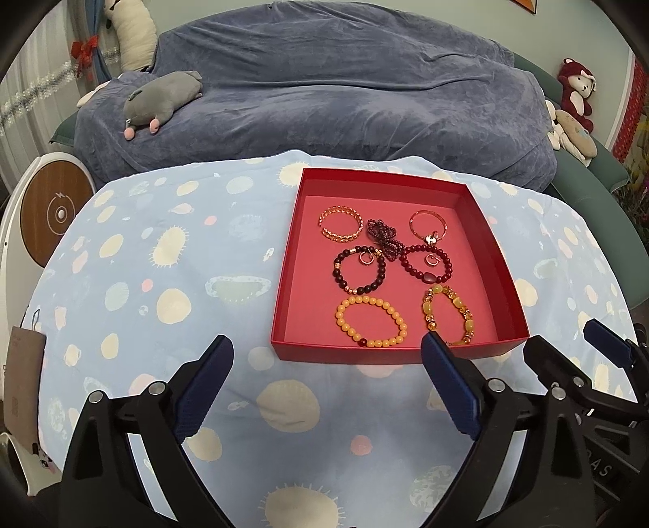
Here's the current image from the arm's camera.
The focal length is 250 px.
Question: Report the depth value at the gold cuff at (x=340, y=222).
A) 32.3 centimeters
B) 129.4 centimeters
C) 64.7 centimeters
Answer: A

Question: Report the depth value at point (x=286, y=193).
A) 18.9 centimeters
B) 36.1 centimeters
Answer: B

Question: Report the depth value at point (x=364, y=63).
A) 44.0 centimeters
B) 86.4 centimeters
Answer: B

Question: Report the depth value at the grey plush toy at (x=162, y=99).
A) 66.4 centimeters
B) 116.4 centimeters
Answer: A

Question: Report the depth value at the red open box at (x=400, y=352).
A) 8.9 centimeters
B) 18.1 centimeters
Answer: B

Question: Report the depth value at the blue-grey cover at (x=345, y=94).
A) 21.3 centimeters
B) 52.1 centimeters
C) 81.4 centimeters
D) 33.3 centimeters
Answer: C

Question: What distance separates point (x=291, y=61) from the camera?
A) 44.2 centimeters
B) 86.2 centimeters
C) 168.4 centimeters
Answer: B

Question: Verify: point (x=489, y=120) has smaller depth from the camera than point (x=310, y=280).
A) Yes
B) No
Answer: B

